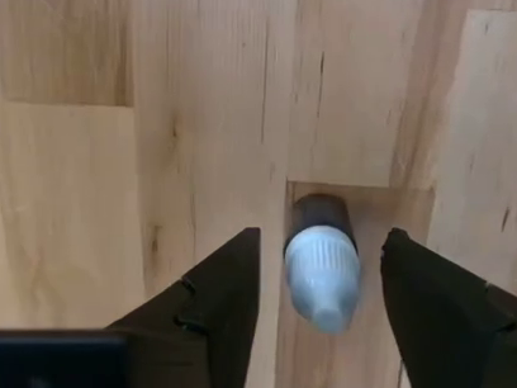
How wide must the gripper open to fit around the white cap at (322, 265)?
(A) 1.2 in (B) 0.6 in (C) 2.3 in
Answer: B
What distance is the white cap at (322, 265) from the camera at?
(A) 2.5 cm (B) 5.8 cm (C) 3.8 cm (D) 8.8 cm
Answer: D
